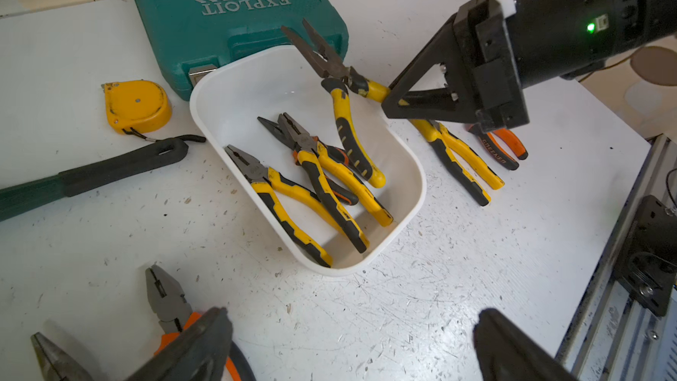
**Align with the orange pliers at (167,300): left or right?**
left

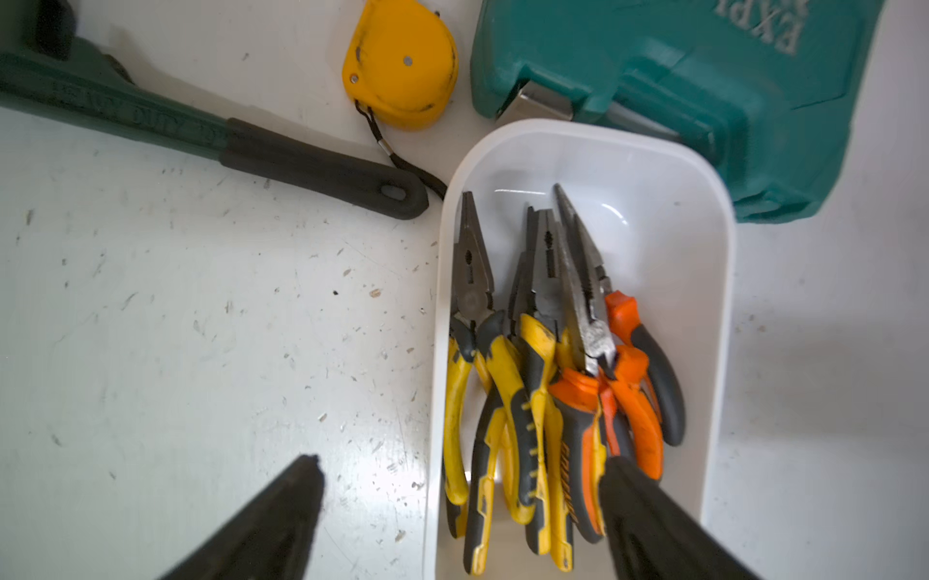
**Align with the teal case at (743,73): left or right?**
right

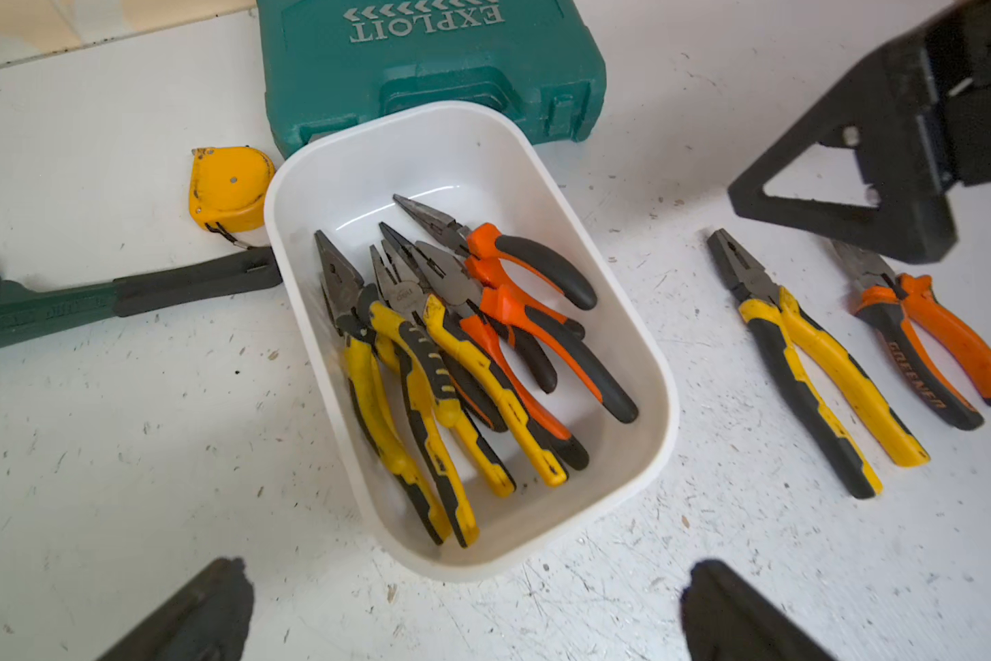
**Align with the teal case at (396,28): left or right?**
left

